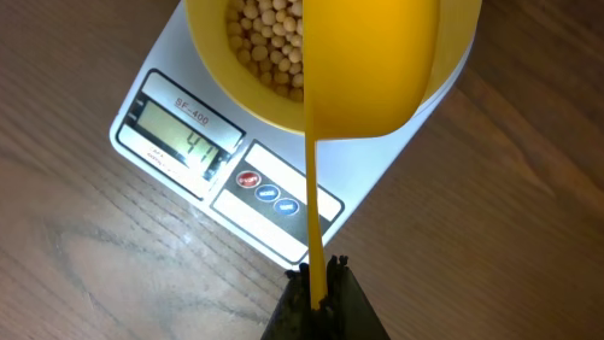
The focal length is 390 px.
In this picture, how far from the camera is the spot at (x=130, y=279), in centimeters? 28.3
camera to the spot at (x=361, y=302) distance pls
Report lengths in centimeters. 7.5
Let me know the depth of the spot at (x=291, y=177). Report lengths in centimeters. 23.5
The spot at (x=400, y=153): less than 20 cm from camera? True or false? False.
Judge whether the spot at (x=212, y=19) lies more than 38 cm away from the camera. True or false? False.
